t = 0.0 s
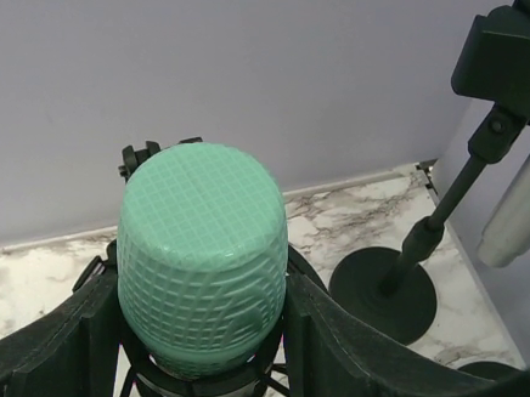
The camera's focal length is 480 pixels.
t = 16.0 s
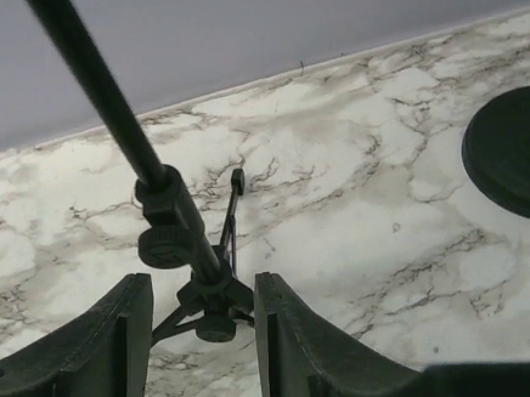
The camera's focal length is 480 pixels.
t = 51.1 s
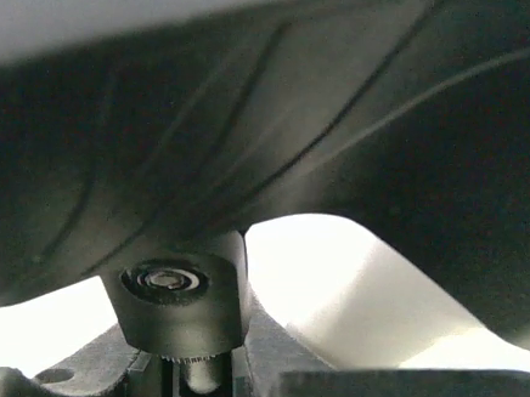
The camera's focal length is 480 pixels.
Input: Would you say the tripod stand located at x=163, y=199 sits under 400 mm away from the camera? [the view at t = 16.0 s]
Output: yes
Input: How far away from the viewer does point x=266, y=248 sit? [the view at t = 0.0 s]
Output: The photo places point x=266, y=248 at a depth of 98 mm.
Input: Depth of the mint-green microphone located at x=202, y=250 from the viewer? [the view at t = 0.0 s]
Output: Seen from the camera, the mint-green microphone located at x=202, y=250 lies at a depth of 93 mm.
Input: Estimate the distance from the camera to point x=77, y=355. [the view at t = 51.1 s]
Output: Point x=77, y=355 has a depth from the camera of 81 mm.
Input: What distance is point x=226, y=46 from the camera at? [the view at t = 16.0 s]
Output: The z-distance from the camera to point x=226, y=46 is 406 mm.
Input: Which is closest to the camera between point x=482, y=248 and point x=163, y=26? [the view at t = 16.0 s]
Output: Point x=482, y=248 and point x=163, y=26 differ in depth, and the closer of them is point x=482, y=248.
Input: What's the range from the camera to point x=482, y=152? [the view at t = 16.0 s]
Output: The photo places point x=482, y=152 at a depth of 343 mm.
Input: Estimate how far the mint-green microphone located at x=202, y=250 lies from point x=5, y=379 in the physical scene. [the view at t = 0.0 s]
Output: Point x=5, y=379 and the mint-green microphone located at x=202, y=250 are 41 mm apart.
